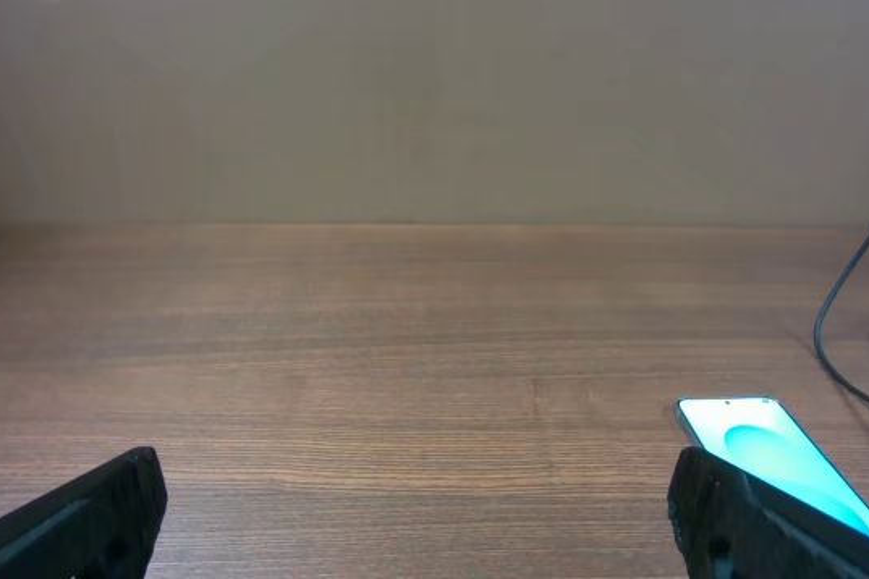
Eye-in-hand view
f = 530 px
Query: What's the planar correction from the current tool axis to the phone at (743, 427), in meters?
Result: 0.204 m right, 0.153 m down
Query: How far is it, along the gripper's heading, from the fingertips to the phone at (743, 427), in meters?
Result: ~0.189 m
